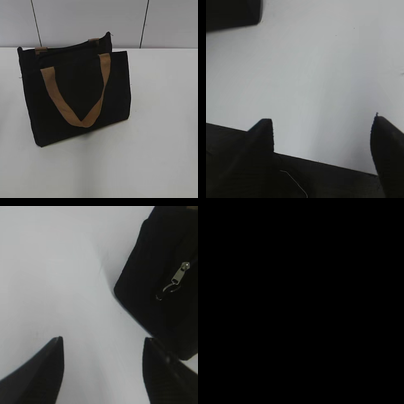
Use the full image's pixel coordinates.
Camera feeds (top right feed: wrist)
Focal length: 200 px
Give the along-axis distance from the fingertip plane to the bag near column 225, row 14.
30.4 cm
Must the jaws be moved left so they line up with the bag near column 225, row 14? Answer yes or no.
Yes
